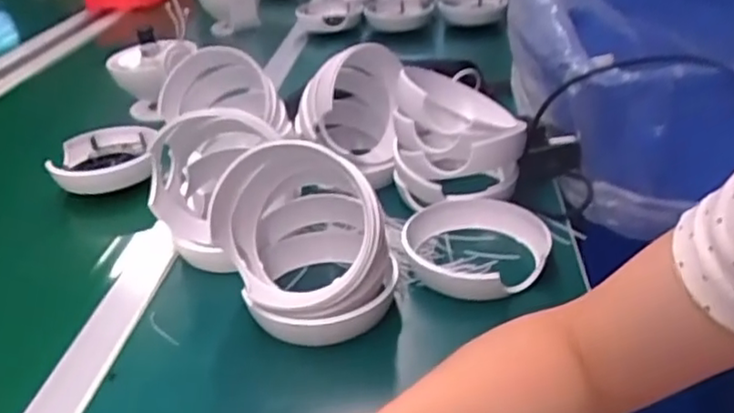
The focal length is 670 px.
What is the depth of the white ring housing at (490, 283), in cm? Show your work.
Edge pixels: (401, 243), (552, 243)
Physical size ≈ 12.5 cm
Size in the image = 552 - 401 = 151 px
Depth = focal length · physical size / size in the image = 670 · 12.5 / 151 = 55.5 cm
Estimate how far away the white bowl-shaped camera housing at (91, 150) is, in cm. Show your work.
Edge pixels: (44, 163), (153, 141)
Physical size ≈ 12.2 cm
Size in the image = √((153 - 44)² + (163 - 141)²) = 111 px
Depth = focal length · physical size / size in the image = 670 · 12.2 / 111 = 73.6 cm
